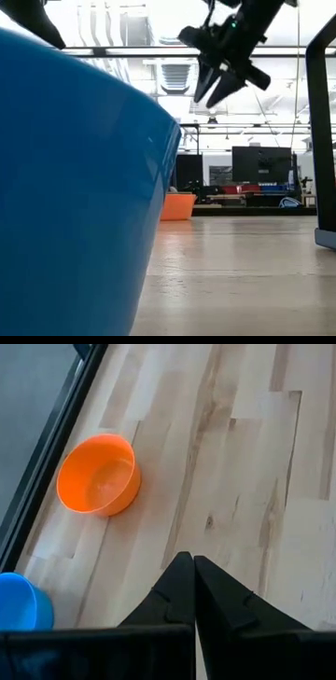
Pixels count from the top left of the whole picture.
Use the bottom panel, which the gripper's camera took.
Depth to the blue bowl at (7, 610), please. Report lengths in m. 0.414 metres
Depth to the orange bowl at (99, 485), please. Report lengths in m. 0.455 metres
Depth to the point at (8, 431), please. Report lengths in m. 2.175 metres
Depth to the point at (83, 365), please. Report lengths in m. 0.563 metres
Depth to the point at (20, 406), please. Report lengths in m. 2.247 metres
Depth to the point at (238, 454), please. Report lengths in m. 0.394 metres
